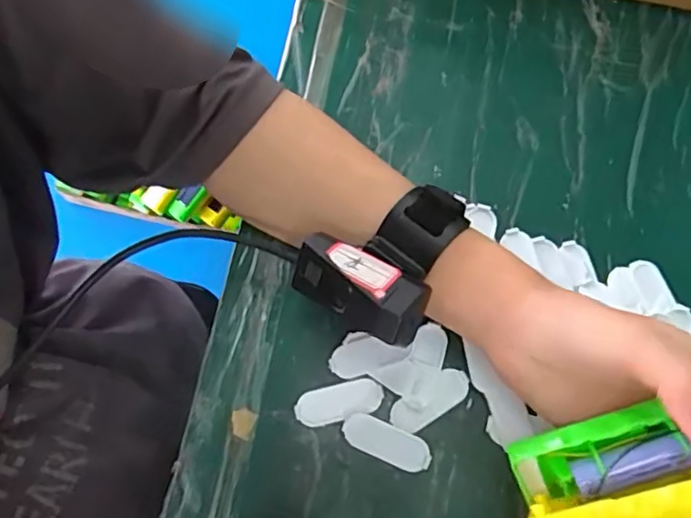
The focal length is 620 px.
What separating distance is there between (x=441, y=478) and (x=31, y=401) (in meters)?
0.261

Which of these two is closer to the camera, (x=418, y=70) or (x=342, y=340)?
(x=342, y=340)

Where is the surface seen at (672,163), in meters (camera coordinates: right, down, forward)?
(0.206, -0.060, 0.389)

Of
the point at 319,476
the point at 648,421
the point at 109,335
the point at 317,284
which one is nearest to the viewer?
the point at 648,421

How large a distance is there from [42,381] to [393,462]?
0.234m

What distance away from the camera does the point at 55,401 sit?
402 millimetres

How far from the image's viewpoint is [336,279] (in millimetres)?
303

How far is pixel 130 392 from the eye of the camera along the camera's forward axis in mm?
439

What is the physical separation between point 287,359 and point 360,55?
0.213 m

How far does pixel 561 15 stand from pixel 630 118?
88 millimetres

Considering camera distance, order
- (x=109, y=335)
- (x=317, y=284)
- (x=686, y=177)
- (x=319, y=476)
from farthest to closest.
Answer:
1. (x=109, y=335)
2. (x=686, y=177)
3. (x=319, y=476)
4. (x=317, y=284)

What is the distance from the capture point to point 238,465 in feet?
1.140

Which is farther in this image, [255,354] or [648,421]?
[255,354]

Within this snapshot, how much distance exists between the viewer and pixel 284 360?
14.28 inches

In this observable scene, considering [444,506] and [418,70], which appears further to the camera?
[418,70]

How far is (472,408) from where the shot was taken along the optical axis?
351 millimetres

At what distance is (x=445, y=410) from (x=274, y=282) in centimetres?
12.6

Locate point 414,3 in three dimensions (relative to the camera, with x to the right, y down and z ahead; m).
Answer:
(0.049, -0.180, 0.434)

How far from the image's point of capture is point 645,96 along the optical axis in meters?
0.413

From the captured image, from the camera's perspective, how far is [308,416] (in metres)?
0.350

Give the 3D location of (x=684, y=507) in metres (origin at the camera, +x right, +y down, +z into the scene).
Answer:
(0.134, 0.099, 0.244)

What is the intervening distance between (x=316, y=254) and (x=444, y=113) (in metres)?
0.159

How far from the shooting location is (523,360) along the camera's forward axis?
303 mm
